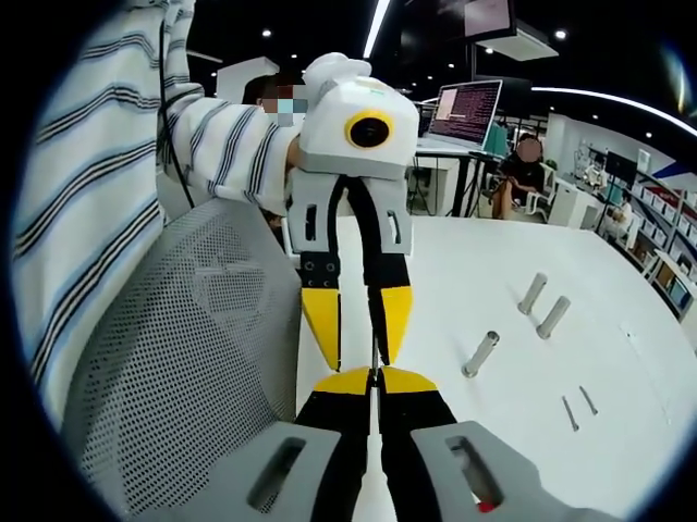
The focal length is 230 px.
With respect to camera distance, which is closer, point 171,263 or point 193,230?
point 171,263

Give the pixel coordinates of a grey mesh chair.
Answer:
(185, 325)

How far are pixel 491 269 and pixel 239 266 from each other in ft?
1.31

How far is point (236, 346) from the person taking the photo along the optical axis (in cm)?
19.0

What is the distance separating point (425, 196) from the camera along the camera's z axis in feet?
7.84

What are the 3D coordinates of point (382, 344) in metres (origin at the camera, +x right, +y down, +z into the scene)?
(0.011, 0.045, 0.128)

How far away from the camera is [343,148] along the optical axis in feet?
0.42

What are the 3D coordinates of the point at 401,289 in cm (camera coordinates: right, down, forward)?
(2.3, 1.4, 13.7)

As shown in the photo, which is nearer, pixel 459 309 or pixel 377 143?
pixel 377 143

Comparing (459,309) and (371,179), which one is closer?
(371,179)

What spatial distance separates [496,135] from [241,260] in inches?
73.29

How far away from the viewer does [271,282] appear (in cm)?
27.4

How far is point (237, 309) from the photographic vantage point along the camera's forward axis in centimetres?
20.8

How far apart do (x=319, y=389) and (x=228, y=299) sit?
0.555ft

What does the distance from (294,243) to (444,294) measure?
0.821 feet

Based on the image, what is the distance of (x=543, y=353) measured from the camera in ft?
0.71

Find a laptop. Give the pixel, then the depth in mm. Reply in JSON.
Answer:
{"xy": [469, 108], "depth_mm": 536}

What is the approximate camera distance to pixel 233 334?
0.628ft

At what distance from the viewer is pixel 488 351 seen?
0.595 ft
